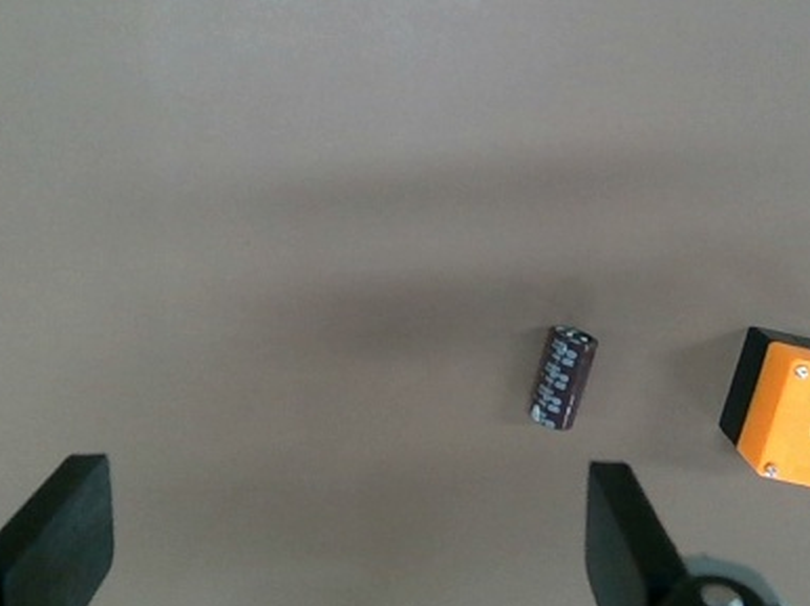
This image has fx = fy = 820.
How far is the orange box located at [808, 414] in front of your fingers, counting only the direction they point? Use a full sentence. Counting only the direction the gripper points, the orange box located at [808, 414] is ahead of the jaw tips by 12.3 inches.
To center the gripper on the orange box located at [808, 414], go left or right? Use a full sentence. In this image, the orange box located at [808, 414] sits on the gripper's right.
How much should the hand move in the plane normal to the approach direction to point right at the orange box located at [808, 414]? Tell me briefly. Move the gripper 10.1 inches right and 4.6 inches down.
